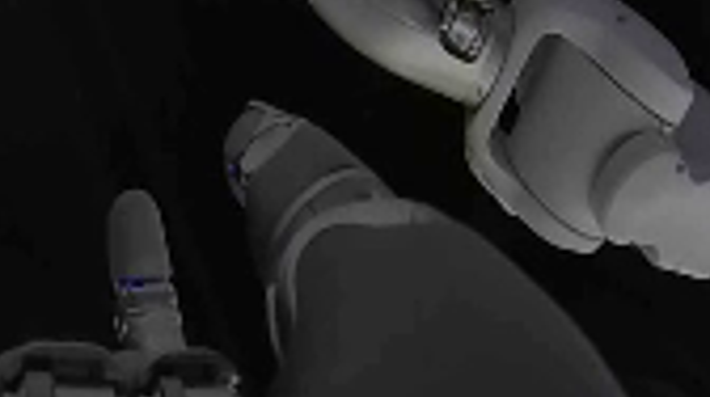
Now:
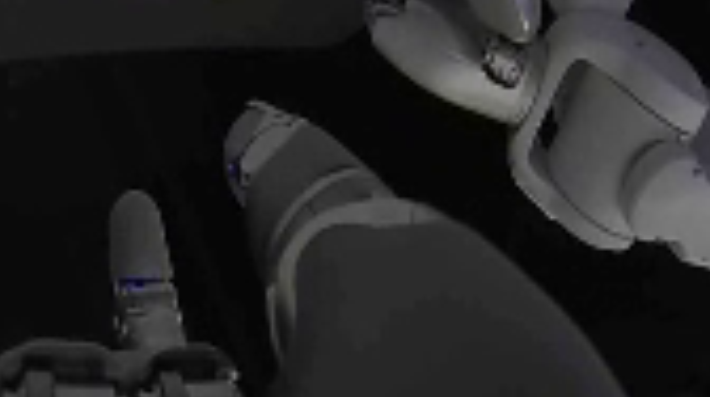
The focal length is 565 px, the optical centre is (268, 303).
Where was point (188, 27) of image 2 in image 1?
out of view
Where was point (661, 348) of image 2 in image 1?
[627, 328]
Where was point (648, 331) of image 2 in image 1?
[615, 310]
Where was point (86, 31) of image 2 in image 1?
out of view
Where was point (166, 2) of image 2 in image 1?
out of view
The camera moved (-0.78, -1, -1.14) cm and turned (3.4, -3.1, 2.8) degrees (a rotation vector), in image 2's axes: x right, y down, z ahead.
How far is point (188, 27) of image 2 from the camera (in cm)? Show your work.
Match in image 1: out of view, so can't triangulate
Depth ≈ 50.8 cm
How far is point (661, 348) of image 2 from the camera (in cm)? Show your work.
Match in image 1: (627, 328)
Lens distortion: too large to triangulate
Depth ≈ 103.7 cm
